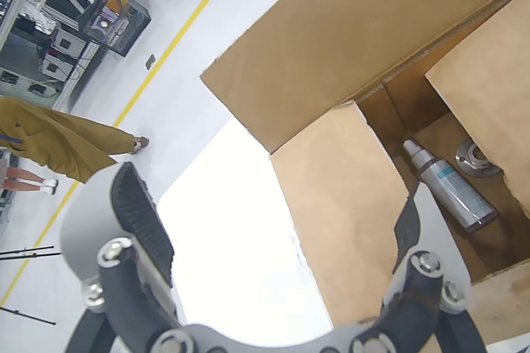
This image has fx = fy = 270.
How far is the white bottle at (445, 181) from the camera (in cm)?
32.6
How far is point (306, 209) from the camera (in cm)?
29.2
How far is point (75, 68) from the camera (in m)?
2.856
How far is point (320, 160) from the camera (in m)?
0.292
